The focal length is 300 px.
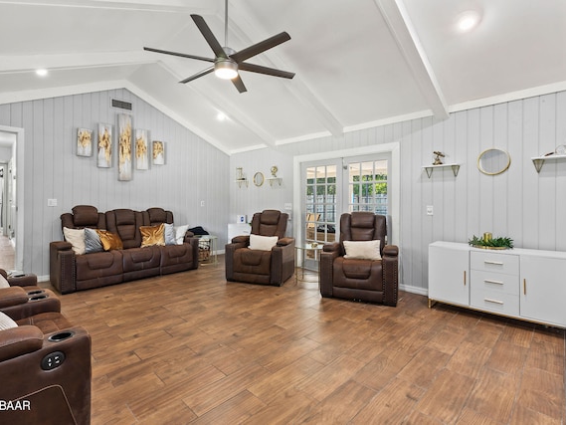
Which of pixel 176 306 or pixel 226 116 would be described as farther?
pixel 226 116

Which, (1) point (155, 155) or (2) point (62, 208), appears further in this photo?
(1) point (155, 155)

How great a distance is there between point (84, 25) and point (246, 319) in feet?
11.8

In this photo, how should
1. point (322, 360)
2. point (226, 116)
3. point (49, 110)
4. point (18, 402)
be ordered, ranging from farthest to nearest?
1. point (226, 116)
2. point (49, 110)
3. point (322, 360)
4. point (18, 402)

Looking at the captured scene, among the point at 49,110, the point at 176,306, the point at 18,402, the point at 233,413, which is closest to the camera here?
the point at 18,402

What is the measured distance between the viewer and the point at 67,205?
468 centimetres

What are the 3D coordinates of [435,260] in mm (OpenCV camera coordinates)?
(1757, 554, 3572)

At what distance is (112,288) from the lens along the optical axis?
4.17 m

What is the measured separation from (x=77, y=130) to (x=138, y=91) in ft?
4.37

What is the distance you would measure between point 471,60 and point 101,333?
4.56m

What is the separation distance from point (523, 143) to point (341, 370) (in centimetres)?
315

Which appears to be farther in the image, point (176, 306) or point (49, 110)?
point (49, 110)

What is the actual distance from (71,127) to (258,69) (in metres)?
3.63

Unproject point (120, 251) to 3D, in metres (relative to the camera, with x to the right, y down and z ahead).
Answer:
(-2.48, 0.59, 4.47)

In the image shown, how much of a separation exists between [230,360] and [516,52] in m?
3.86

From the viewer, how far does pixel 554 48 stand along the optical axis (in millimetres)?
2909

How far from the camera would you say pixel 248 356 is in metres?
2.38

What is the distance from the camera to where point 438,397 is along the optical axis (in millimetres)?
1956

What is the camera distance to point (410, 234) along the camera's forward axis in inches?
168

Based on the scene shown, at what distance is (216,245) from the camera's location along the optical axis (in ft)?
22.1

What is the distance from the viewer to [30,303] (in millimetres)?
1964

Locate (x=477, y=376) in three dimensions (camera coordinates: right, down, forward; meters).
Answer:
(1.38, 1.17, 2.21)

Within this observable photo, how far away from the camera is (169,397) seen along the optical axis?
1.87m
